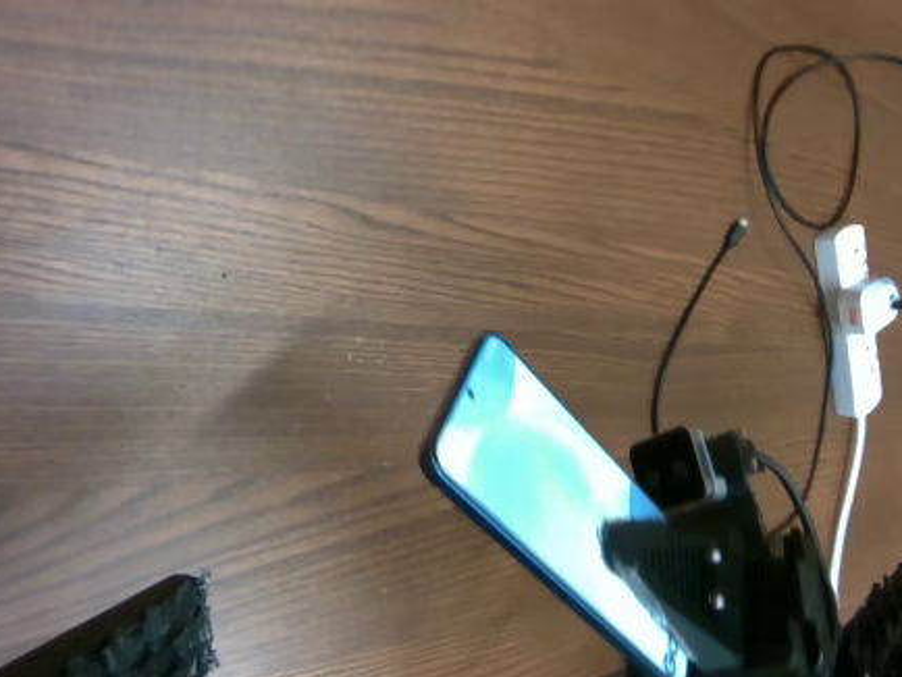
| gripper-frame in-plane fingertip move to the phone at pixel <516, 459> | 1 mm left; 69 mm down |
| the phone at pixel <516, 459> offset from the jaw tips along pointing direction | 145 mm |
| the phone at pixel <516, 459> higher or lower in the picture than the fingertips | higher |
